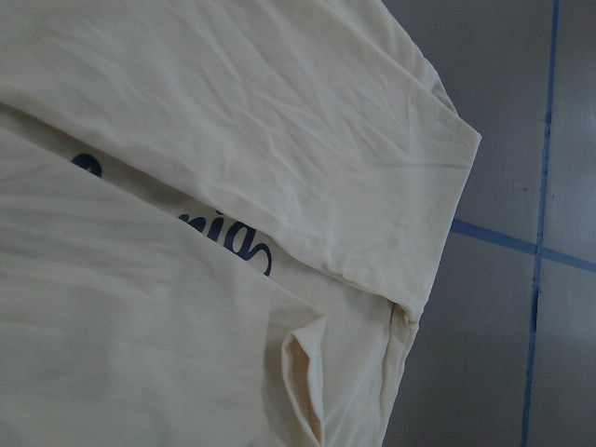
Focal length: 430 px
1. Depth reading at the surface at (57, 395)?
About 16.2 cm
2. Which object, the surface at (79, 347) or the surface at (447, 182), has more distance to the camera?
The surface at (447, 182)
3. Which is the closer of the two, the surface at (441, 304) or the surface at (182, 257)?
The surface at (182, 257)
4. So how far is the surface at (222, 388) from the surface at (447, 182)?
About 20.7 cm
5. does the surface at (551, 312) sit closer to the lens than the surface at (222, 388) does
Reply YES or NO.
NO
